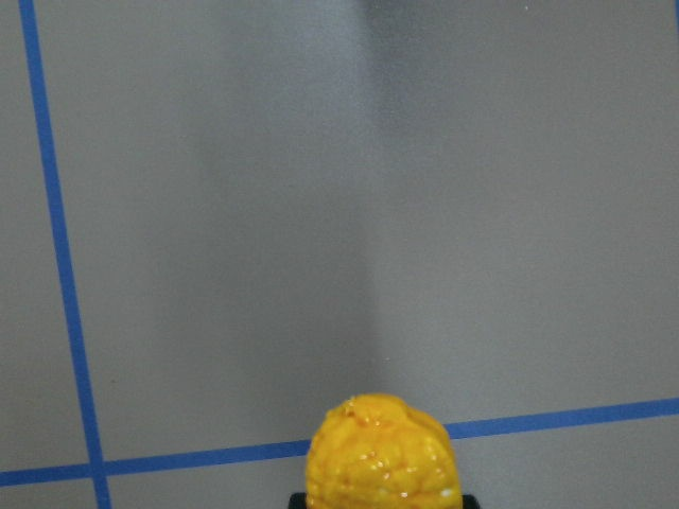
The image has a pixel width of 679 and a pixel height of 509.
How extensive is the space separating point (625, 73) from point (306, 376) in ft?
0.884

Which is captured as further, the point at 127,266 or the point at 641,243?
the point at 127,266

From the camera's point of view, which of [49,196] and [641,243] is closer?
[641,243]

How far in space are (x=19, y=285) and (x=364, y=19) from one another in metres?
0.286

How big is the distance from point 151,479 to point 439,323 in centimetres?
21.8

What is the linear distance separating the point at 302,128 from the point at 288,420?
188 mm

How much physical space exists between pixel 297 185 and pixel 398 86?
0.087m

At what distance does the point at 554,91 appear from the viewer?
0.295m

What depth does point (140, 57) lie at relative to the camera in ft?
1.033

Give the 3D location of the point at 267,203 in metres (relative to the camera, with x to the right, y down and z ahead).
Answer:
(-0.046, -0.032, 0.312)

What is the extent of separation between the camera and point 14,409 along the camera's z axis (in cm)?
33.4

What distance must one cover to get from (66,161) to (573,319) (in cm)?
34.0

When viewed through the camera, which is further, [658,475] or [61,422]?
[61,422]

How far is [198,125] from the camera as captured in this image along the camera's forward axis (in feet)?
1.029

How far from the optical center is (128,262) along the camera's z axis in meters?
0.322

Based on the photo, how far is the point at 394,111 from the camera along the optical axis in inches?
11.94

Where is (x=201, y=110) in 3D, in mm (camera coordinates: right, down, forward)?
(-89, -91, 313)

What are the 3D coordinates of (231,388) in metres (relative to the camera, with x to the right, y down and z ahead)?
(-0.071, 0.089, 0.320)

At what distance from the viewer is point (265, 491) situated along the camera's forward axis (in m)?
0.321

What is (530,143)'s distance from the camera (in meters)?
0.297

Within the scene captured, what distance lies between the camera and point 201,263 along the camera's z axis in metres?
0.318
